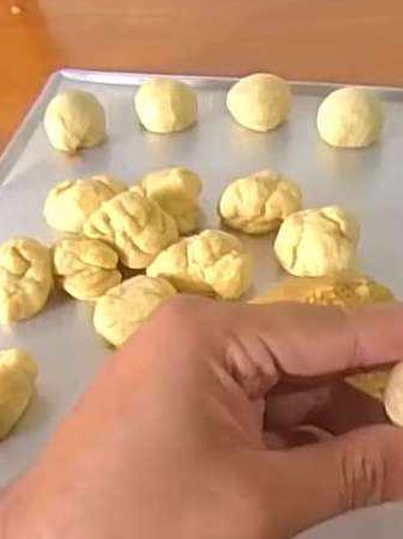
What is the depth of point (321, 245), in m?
0.356
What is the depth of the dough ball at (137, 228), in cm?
37.5
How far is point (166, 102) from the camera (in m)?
0.444
